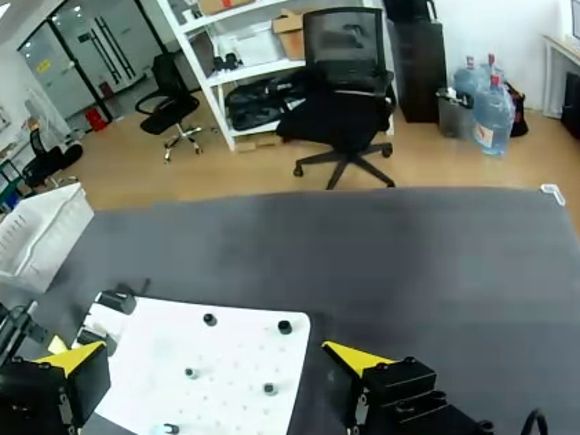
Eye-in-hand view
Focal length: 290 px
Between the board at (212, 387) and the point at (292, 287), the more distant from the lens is the point at (292, 287).
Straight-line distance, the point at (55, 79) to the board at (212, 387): 205.1 inches.
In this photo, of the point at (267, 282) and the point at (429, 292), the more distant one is the point at (267, 282).
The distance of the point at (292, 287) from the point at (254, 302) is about 1.7 inches.
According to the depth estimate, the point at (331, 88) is 60.4 inches from the camera.
